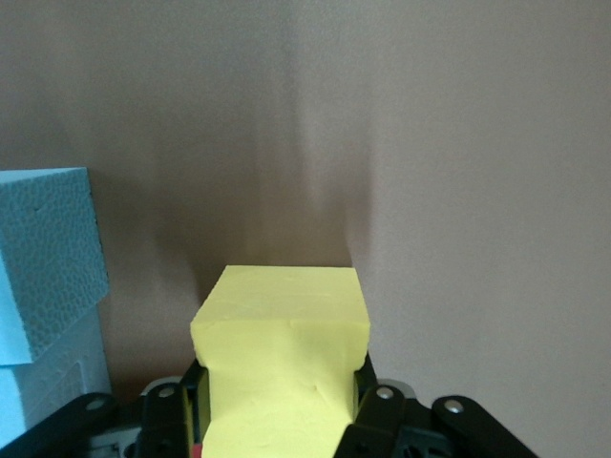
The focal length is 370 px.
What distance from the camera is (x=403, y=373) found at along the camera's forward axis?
7.91 inches

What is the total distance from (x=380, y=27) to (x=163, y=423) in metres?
0.16

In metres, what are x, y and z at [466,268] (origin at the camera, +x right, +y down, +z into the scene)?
(0.080, 0.018, 0.187)

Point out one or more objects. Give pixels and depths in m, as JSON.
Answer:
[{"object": "yellow block", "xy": [282, 368], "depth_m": 0.131}, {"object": "light blue block", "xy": [43, 258], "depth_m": 0.130}]

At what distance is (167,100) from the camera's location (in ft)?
0.51

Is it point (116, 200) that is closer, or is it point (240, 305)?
point (240, 305)

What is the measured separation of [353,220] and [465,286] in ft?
0.23

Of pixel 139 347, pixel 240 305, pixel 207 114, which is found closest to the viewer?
pixel 240 305

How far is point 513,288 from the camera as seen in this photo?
19.3cm

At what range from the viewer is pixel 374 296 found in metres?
0.19

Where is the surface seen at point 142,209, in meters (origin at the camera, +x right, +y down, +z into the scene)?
(-0.075, -0.011, 0.167)

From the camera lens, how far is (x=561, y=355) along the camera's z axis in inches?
8.12

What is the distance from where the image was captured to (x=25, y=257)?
12.1 cm

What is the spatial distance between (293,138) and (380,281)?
0.268ft

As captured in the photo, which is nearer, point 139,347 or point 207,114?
point 207,114

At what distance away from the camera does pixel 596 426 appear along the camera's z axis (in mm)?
221

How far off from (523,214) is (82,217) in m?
0.20

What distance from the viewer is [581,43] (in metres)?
0.16
